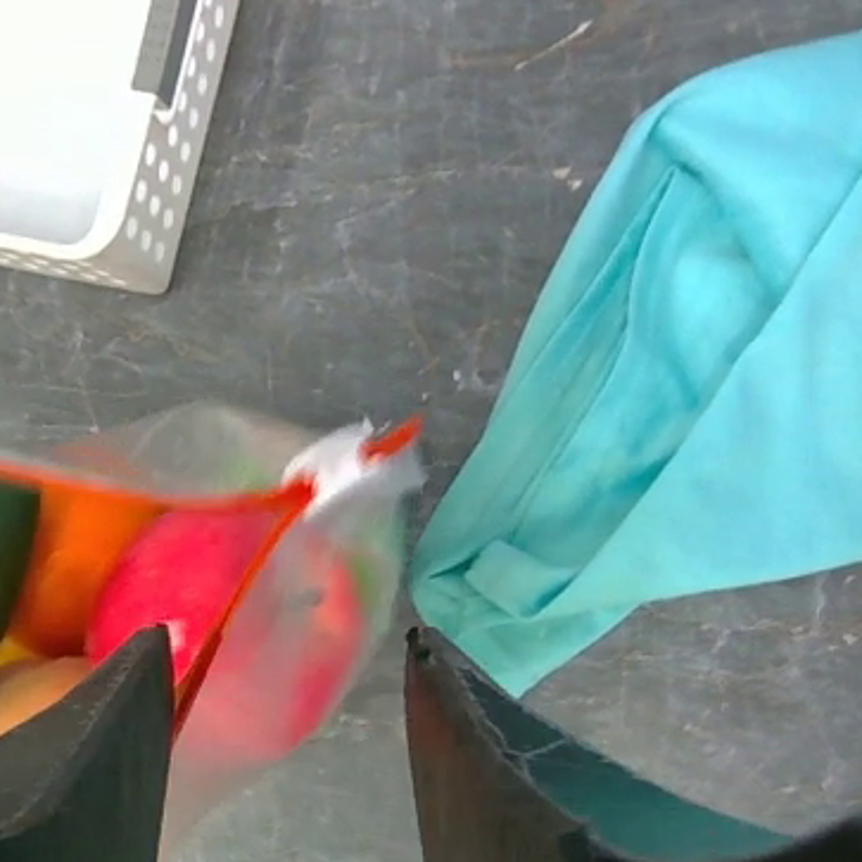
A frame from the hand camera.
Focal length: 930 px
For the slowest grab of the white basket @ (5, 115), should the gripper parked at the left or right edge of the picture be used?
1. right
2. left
1

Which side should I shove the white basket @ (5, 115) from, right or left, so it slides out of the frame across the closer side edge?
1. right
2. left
1

